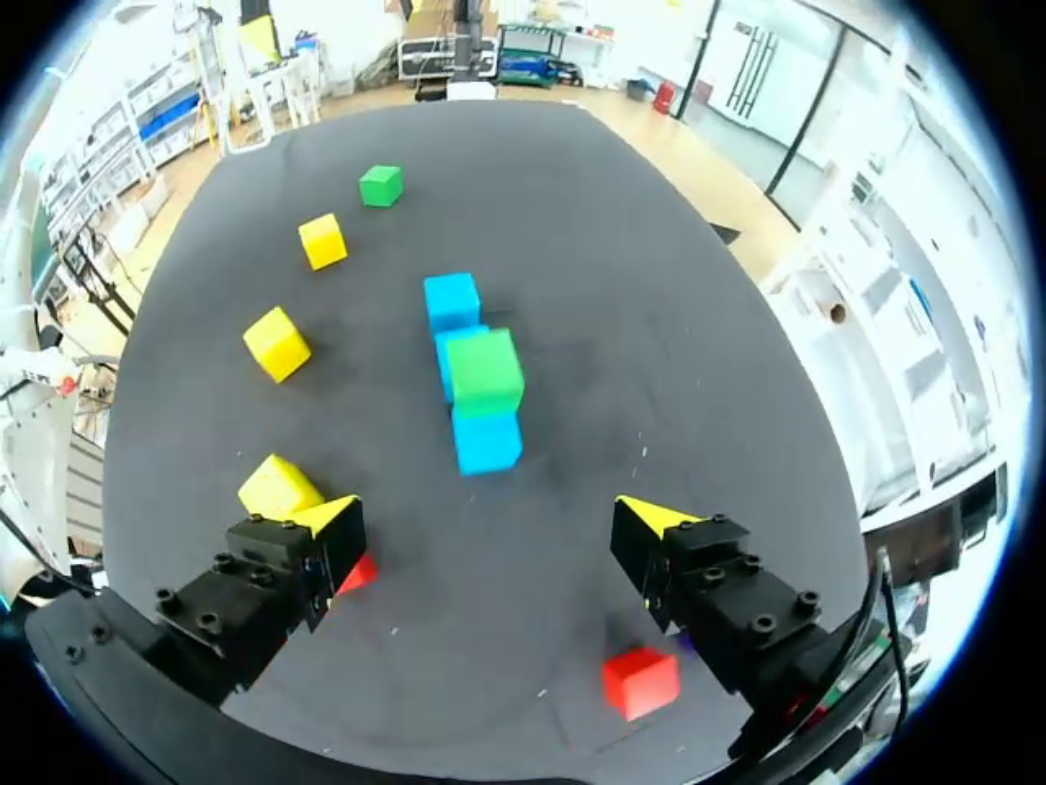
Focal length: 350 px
(1) Seen from in front of a backlit sign showing this photo, does the yellow cube at pixel (273, 339) appear to the left or right of the end blue cube at pixel (451, 295)? Format: JSON
Solution: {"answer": "left"}
(2) To carry something from the green cube at pixel (484, 363) over to the yellow cube at pixel (273, 339), which direction in the camera image does the arm travel, right or left? Format: JSON
Solution: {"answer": "left"}
